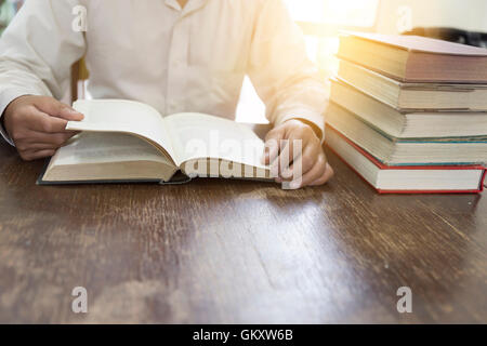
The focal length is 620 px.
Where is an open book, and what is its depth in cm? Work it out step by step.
Position in the image: (154, 147)
Edges: (58, 149), (262, 147)
Span in pixels = √((262 - 58)² + (149 - 147)²) = 204 px
Actual span ≈ 28.0 cm
Distance = focal length · actual span / span in pixels = 620 · 28.0 / 204 = 85.1 cm
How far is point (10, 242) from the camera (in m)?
0.697
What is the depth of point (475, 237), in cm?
78.6
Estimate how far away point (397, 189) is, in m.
0.892
